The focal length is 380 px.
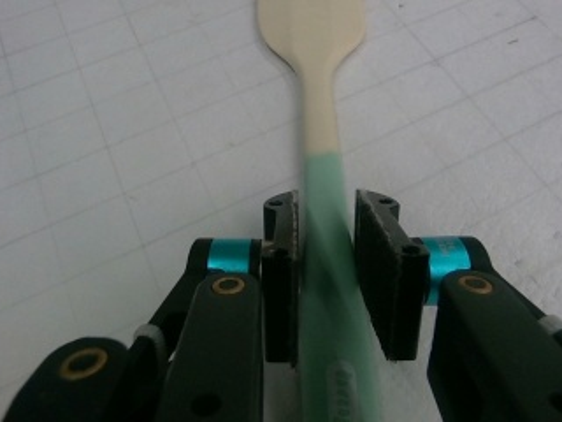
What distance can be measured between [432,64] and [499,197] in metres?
0.06

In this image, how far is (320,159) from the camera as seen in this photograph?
112 mm

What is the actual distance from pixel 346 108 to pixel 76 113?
95mm

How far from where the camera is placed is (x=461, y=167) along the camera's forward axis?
0.396 ft

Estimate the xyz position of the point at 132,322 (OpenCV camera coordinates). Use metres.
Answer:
(-0.041, 0.031, 0.105)

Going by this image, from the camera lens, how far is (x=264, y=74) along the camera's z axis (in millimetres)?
139

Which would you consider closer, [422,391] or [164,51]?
[422,391]

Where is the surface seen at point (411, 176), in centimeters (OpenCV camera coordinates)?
(4.1, -1.1, 12.0)

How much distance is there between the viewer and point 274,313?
7.1 cm

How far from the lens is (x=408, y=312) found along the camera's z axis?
0.07 meters

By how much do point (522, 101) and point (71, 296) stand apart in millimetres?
158

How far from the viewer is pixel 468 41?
0.14m

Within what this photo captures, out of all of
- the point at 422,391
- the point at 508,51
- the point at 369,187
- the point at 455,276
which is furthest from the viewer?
the point at 508,51

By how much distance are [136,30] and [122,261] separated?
94 mm

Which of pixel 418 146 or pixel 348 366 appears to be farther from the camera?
pixel 418 146

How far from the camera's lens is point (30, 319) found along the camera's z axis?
0.350 feet

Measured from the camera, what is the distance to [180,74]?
141 mm

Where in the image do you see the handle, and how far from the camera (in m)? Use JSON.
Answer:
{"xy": [327, 203], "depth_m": 0.099}
